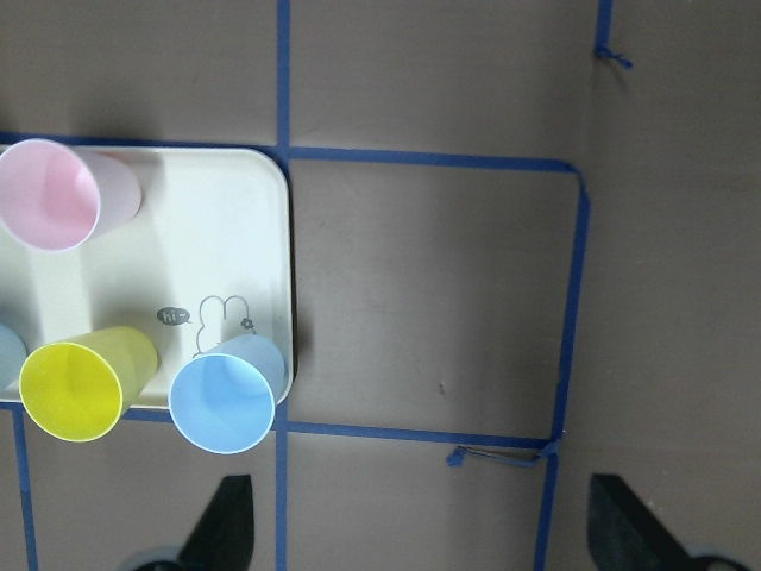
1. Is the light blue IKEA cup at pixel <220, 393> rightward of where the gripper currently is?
nope
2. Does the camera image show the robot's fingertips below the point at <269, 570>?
nope
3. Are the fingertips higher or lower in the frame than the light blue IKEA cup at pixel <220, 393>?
lower
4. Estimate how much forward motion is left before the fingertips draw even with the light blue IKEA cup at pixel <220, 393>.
29.0 cm
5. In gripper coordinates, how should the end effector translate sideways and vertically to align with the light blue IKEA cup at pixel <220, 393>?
14.9 cm to the left and 6.3 cm down
